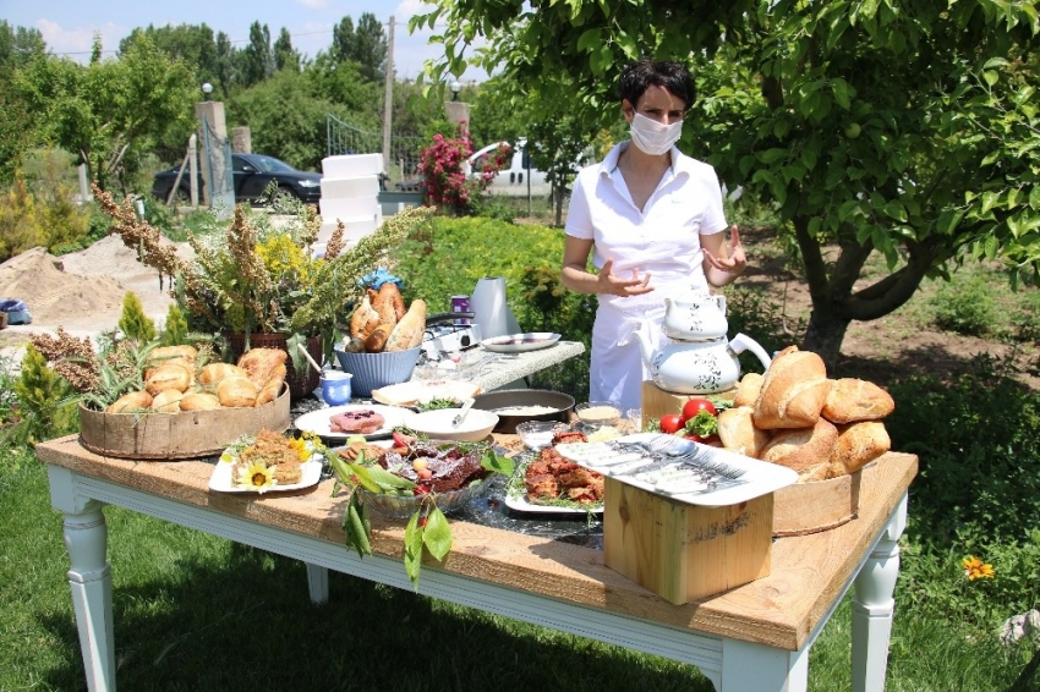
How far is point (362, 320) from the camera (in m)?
2.70
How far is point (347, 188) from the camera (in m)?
5.88
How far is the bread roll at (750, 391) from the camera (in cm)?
180.9
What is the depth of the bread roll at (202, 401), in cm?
219.1
